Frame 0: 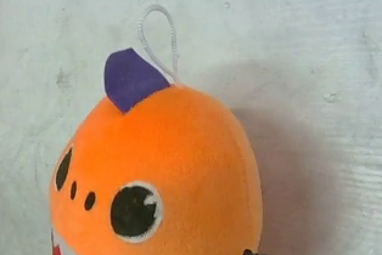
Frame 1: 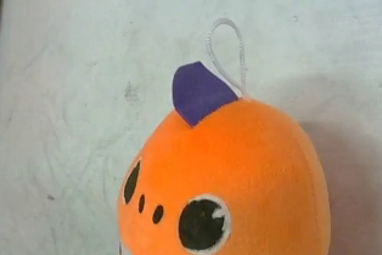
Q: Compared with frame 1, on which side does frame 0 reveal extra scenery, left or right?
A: Right.
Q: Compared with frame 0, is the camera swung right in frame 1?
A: No.
